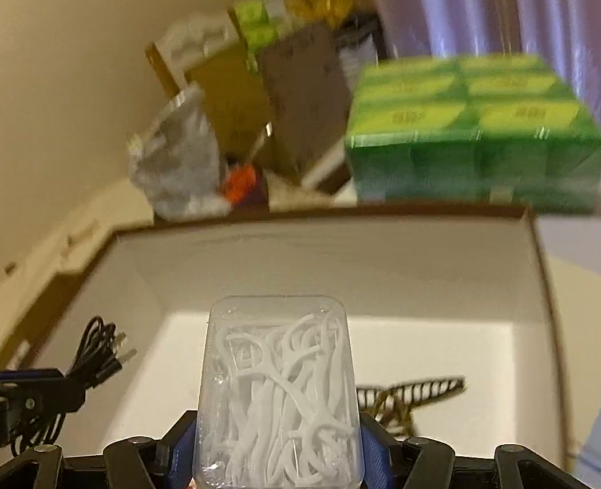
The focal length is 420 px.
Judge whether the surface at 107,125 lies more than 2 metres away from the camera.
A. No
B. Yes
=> A
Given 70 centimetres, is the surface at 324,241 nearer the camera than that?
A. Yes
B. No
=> A
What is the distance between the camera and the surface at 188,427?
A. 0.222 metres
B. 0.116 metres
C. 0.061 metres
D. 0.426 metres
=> B
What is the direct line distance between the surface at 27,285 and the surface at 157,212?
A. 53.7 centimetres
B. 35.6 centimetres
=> A
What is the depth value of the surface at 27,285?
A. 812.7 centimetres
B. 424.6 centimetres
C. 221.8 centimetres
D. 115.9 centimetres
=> D
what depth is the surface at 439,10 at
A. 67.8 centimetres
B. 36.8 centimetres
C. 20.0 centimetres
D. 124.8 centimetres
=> D
